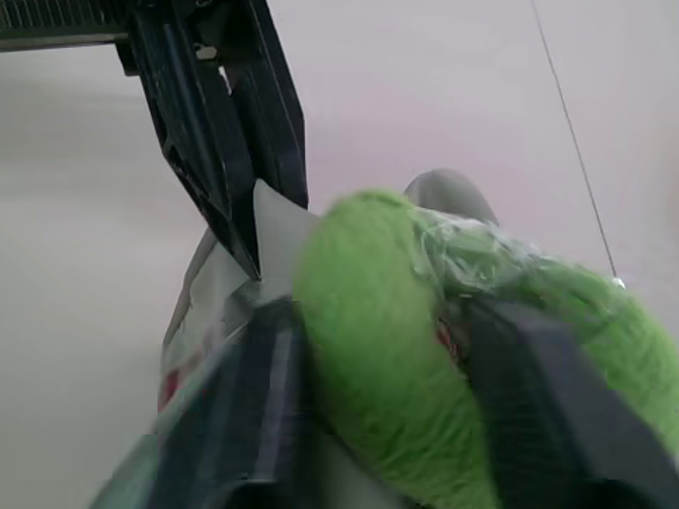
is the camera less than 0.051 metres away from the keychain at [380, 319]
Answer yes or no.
No.
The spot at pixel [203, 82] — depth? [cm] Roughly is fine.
Roughly 14 centimetres from the viewpoint.
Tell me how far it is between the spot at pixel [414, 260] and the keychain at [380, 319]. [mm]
approx 11 millimetres
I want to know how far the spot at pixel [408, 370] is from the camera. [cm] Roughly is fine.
That's 9 centimetres.
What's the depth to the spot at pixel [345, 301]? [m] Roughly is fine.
I'd say 0.09 metres.
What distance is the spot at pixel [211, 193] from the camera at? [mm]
132 millimetres from the camera.
